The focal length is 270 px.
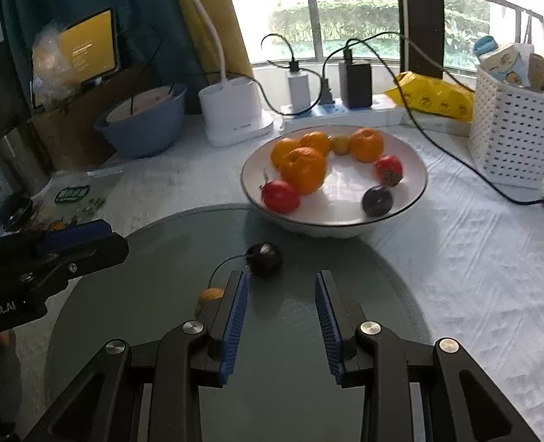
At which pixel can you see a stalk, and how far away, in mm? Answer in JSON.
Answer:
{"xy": [219, 266], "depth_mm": 213}

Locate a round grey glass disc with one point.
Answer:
(155,250)

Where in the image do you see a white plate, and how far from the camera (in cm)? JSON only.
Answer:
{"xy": [422, 181], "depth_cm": 20.1}

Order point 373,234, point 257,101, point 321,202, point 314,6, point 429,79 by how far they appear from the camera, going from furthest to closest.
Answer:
point 314,6 > point 257,101 > point 429,79 > point 321,202 > point 373,234

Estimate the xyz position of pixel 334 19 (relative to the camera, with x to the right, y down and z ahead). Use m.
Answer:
(0.345, -1.138, 1.152)

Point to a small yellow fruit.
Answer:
(210, 296)

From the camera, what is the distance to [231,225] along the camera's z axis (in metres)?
0.245

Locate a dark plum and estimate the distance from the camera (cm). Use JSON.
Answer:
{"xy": [377, 201], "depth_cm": 19.7}

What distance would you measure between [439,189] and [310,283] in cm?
16.8

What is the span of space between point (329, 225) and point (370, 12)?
4.973ft

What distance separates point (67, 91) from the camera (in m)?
0.334

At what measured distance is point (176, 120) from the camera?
1.208 feet

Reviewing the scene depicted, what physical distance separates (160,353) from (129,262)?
0.196 m

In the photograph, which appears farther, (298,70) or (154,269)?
(298,70)

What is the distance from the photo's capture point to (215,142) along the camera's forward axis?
0.366 metres

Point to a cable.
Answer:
[490, 182]

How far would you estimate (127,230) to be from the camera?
0.268 m

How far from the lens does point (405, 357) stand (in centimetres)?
6.3

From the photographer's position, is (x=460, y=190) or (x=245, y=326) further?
(x=460, y=190)

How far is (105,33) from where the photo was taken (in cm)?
37.3

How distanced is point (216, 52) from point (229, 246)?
1.057 feet

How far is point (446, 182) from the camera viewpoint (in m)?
0.235

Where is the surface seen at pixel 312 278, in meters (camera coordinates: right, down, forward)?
(0.029, 0.042, 0.191)
